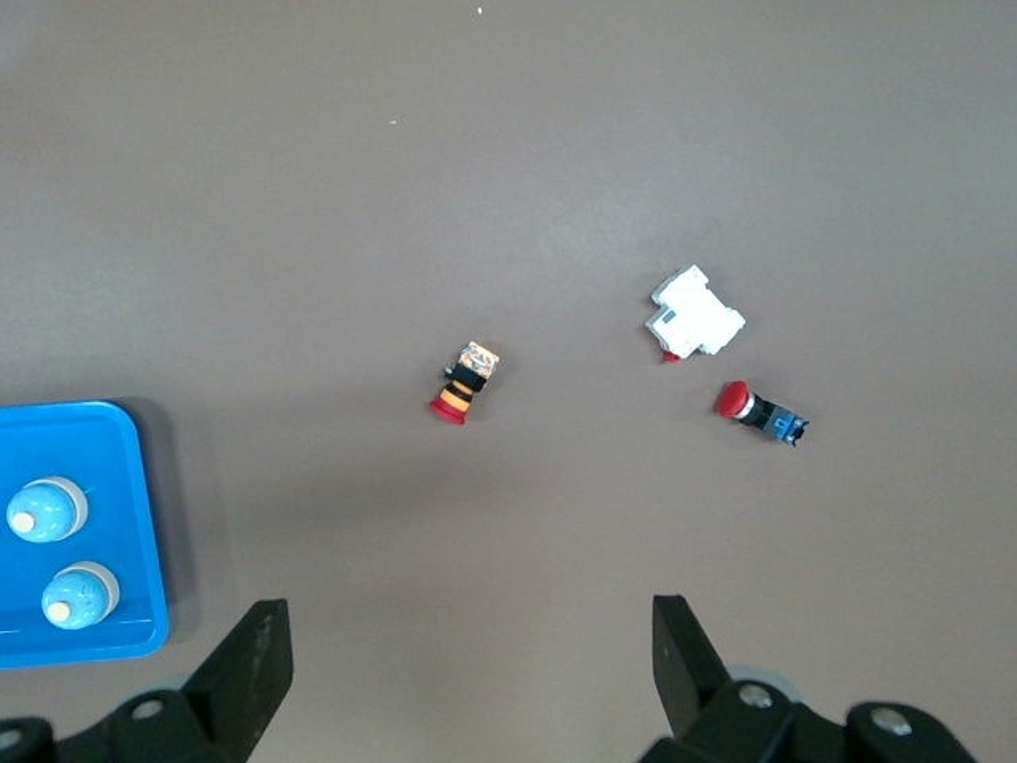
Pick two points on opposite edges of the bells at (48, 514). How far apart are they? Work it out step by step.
Physical span ≈ 6.2 cm
Edge pixels: (39, 479), (55, 540)
Span in the image = sqrt((55 - 39)^2 + (540 - 479)^2) = 63 px
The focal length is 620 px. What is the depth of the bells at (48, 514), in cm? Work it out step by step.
Distance = focal length * physical span / span in the image = 620 * 6.2 / 63 = 61.0 cm
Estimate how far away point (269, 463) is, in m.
0.62
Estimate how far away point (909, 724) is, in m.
0.09
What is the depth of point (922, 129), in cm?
57.6
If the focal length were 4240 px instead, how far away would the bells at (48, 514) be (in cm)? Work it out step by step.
Distance = focal length * physical span / span in the image = 4240 * 6.2 / 63 = 417.3 cm
